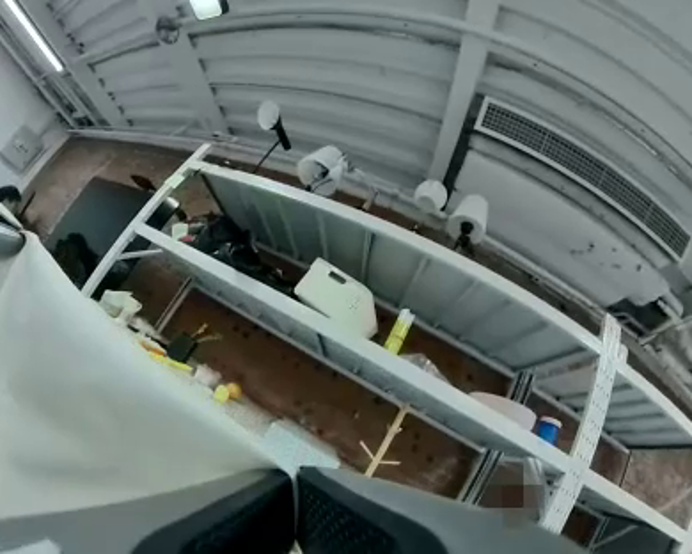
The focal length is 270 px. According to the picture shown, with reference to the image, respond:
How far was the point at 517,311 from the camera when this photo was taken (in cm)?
93.2

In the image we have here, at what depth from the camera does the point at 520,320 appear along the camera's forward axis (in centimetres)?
96.1

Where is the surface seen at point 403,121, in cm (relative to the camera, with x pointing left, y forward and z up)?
(-37.6, 164.8, 97.6)

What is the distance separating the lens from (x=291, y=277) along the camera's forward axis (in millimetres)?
1563

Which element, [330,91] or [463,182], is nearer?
[463,182]

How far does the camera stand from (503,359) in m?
1.278

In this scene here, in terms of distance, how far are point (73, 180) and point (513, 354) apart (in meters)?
4.504

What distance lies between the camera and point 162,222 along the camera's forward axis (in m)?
1.202

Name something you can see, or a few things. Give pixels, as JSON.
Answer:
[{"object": "shirt", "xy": [38, 403]}]

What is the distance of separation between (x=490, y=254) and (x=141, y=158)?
323.0cm

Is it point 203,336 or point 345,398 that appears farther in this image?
point 203,336

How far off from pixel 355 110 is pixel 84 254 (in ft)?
6.425

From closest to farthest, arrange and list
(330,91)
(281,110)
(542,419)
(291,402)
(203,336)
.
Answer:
1. (542,419)
2. (291,402)
3. (203,336)
4. (330,91)
5. (281,110)

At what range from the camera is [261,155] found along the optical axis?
1.951 m

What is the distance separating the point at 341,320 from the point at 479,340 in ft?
2.699

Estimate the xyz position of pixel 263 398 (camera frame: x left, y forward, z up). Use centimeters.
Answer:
(42.6, 125.4, -63.2)

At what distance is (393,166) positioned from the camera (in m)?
1.967

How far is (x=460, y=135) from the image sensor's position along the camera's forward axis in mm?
1399
